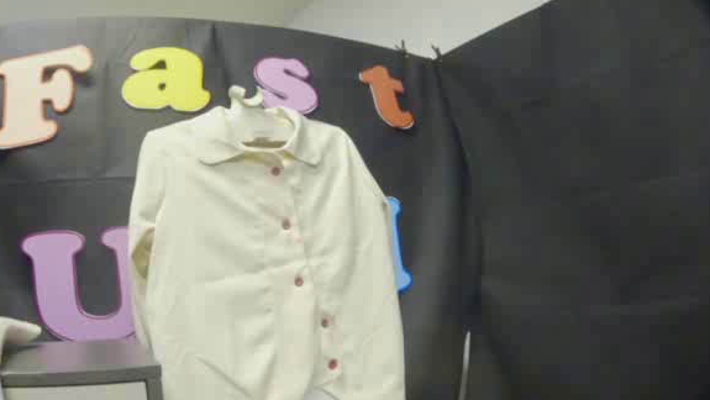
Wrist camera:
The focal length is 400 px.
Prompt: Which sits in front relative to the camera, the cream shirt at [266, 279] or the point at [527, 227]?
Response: cream shirt at [266, 279]

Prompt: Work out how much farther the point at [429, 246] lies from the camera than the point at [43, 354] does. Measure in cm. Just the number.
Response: 84.6

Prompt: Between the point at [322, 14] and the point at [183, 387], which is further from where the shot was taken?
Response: point at [322, 14]

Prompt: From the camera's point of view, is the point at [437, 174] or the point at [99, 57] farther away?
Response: point at [437, 174]

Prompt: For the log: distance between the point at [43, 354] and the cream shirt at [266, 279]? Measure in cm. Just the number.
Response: 33.2

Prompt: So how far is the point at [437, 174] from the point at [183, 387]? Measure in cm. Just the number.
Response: 105.2

